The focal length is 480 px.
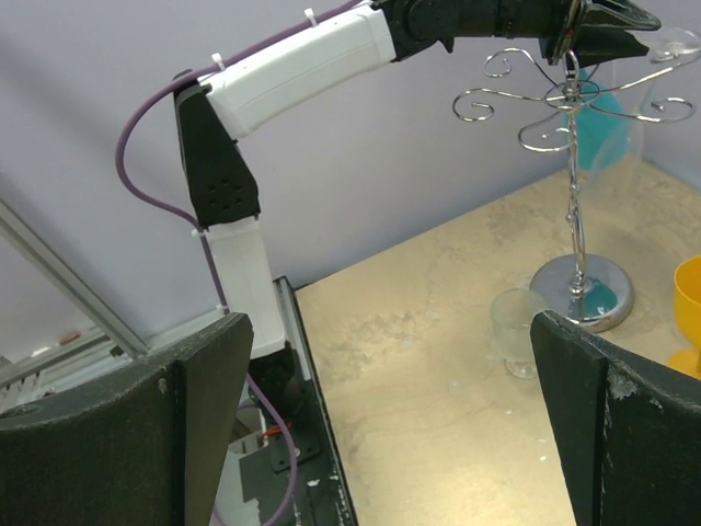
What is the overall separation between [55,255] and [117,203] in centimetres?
12.6

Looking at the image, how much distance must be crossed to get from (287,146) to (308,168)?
0.052m

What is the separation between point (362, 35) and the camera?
1.398ft

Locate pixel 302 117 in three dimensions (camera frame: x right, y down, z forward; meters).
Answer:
(-0.075, -0.232, 0.775)

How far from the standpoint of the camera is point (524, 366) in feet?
2.024

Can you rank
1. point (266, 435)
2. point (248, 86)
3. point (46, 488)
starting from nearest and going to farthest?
point (46, 488) < point (248, 86) < point (266, 435)

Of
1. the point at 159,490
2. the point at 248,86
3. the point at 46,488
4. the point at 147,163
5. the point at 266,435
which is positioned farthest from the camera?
the point at 147,163

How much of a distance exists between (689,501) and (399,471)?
1.872ft

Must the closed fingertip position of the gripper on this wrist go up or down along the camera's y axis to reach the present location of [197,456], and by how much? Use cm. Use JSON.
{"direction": "down", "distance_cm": 2.7}

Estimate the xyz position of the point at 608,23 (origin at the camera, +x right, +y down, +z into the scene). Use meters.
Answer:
(0.240, -0.223, 0.422)

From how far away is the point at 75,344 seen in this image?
3.240 ft

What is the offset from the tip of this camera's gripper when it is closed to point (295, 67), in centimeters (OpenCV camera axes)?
(-6.1, -19.0, 27.9)

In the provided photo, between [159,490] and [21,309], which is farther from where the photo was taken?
[21,309]

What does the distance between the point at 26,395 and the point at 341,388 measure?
0.652 meters

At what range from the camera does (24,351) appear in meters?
0.958

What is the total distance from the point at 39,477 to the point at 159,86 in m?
0.731

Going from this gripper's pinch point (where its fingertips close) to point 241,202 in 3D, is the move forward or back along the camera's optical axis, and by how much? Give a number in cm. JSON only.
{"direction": "forward", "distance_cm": 33.0}

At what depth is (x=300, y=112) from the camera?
0.769 metres

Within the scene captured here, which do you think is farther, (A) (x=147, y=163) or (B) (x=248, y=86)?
(A) (x=147, y=163)

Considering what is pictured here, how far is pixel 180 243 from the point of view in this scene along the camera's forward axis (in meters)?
0.854

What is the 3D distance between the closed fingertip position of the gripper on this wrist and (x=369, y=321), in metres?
0.651

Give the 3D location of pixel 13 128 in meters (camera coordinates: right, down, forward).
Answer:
(-0.458, -0.183, 0.692)

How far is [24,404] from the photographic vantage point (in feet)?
2.892

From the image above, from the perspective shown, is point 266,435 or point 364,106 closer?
point 266,435

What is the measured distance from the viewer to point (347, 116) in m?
0.790

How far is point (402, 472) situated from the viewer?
0.586 meters

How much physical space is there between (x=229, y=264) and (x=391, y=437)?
0.312 meters
